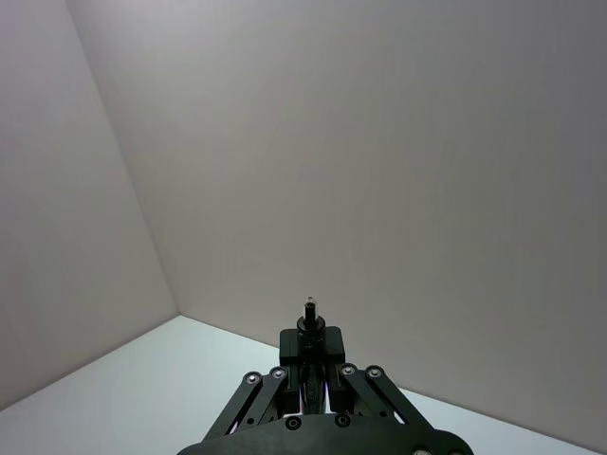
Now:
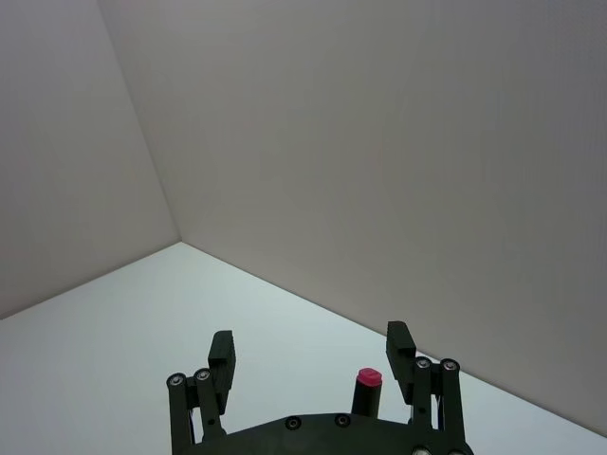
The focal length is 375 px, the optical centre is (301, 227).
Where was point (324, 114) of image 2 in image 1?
[301, 205]
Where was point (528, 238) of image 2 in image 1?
[452, 285]
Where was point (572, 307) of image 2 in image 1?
[489, 332]
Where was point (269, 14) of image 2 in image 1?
[256, 137]
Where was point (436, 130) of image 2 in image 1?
[381, 215]
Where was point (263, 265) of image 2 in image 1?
[258, 329]
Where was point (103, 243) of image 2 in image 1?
[110, 322]
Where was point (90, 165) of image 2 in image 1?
[100, 253]
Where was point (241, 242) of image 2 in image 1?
[237, 310]
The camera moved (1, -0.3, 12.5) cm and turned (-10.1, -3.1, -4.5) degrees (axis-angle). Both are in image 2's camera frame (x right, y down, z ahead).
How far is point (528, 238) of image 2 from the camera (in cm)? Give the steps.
Same point in image 1: (452, 285)
Lens distortion: small
With the camera's turn undone = (452, 285) rotated by (10.1, 3.1, 4.5) degrees = (471, 232)
Disparity in x = 471 − 528 = -57 px
Pixels from centre = 471 − 301 = 170 px
Depth = (focal length × move right − pixels from centre × move ahead) ÷ disparity = (375 × 1 − 170 × 12.5) ÷ (-57) = (375 − 2125) ÷ (-57) = -1750 ÷ (-57) = 30.7 cm
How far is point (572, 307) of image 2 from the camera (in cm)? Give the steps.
Same point in image 1: (489, 332)
Lens distortion: small
With the camera's turn undone = (489, 332) rotated by (10.1, 3.1, 4.5) degrees = (501, 280)
Disparity in x = 501 − 572 = -71 px
Pixels from centre = 501 − 301 = 200 px
Depth = (focal length × move right − pixels from centre × move ahead) ÷ disparity = (375 × 1 − 200 × 12.5) ÷ (-71) = (375 − 2500) ÷ (-71) = -2125 ÷ (-71) = 29.9 cm
